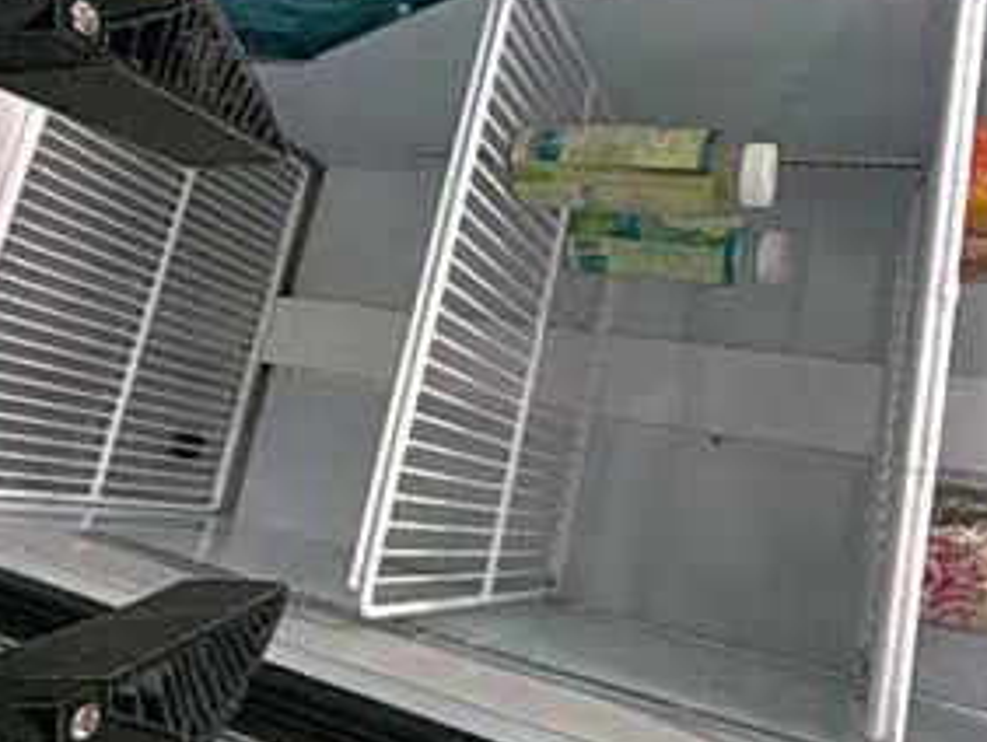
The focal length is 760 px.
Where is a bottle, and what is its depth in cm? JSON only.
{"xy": [586, 166], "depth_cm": 50.7}
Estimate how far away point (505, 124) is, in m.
0.535
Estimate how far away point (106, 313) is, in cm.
76.3
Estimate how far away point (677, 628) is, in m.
0.713
